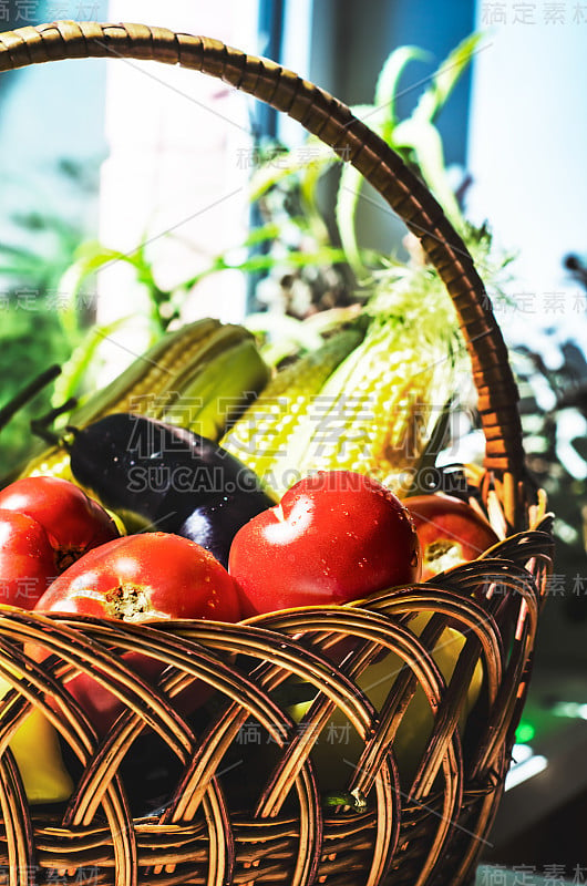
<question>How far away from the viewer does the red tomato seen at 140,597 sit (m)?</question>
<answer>0.440 m</answer>
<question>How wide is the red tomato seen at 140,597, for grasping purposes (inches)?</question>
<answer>2.8 in</answer>
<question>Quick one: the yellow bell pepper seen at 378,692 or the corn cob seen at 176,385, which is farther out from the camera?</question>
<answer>The corn cob</answer>
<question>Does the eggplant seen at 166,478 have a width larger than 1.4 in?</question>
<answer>Yes</answer>
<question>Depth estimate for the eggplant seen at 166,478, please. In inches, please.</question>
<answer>22.5 in</answer>
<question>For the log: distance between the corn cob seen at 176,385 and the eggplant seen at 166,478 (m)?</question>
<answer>0.180 m</answer>
